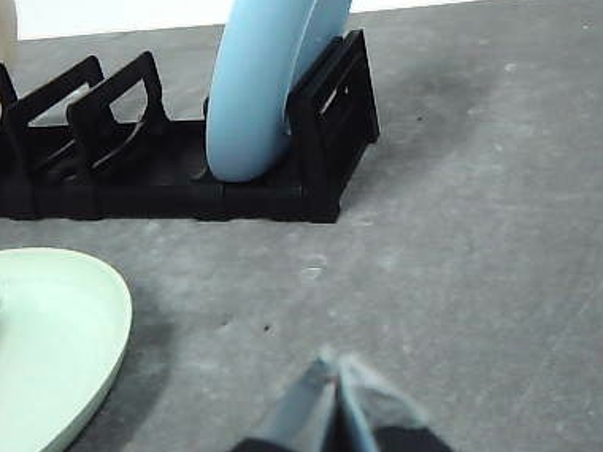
Tell me the depth offset from the point at [291, 97] to the point at [194, 26].
A. 213 mm
B. 98 mm
C. 45 mm
D. 464 mm
D. 464 mm
Is the point at [24, 392] less than 700 mm from the camera?
A. Yes
B. No
A. Yes
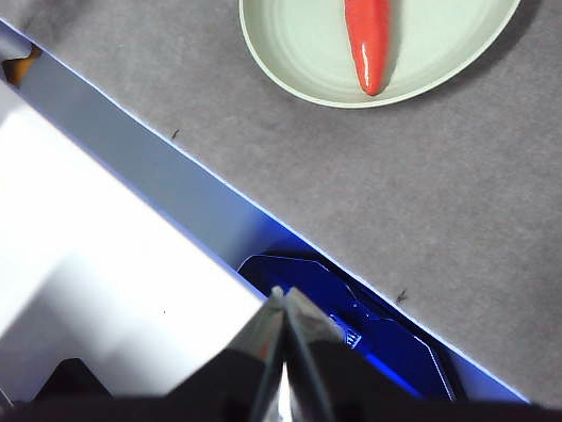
Tell me the depth offset from the point at [440, 283] to the point at [217, 173].
A. 36 mm
B. 69 mm
B. 69 mm
Is the point at [171, 363] less than 200 mm from the camera?
A. No
B. Yes
A. No
